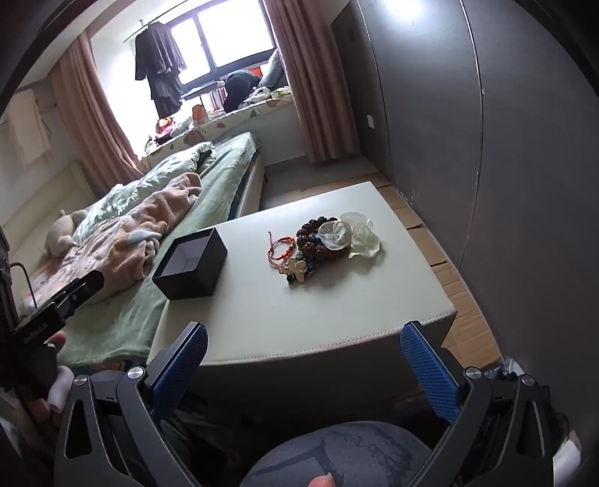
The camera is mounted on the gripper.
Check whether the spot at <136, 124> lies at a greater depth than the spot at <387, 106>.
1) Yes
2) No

1

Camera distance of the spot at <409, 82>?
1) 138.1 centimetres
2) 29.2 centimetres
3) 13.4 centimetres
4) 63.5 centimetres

4

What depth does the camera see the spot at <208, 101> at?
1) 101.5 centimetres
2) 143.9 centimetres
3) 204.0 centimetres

3

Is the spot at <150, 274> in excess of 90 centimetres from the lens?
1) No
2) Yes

1

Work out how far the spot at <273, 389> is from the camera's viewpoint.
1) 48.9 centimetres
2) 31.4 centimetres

2

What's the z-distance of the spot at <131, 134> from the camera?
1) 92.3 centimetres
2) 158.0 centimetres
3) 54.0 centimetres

2

